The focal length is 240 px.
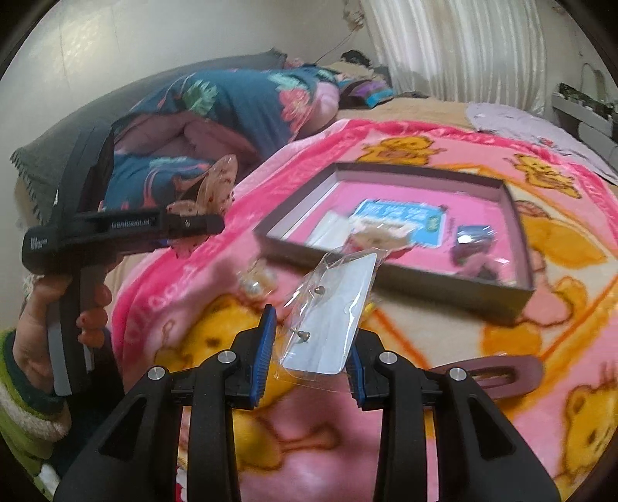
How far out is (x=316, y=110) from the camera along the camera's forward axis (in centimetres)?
69.3

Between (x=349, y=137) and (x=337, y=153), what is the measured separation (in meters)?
0.12

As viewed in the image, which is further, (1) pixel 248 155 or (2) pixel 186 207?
(1) pixel 248 155

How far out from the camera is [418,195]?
0.33 metres

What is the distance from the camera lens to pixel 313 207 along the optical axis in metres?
0.36

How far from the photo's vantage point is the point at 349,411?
0.14 m

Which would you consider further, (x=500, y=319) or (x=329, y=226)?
(x=329, y=226)

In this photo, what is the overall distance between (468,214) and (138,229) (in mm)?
362

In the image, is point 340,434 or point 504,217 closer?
point 340,434

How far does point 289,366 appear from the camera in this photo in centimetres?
10.1

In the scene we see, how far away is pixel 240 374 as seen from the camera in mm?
71

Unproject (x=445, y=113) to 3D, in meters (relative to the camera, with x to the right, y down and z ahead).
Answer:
(0.646, -0.655, 0.823)

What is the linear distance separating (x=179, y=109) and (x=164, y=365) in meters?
0.56

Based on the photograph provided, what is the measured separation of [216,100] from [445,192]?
510mm

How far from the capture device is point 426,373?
0.227 feet

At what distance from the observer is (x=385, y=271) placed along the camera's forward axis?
0.20 m

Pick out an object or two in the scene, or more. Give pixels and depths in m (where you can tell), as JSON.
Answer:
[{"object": "shallow grey box", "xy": [394, 285], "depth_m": 0.204}, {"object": "mauve hair clip", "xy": [498, 377]}, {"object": "clear plastic packet", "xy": [332, 309]}]

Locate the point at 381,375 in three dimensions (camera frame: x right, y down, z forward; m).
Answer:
(0.025, 0.042, 0.070)
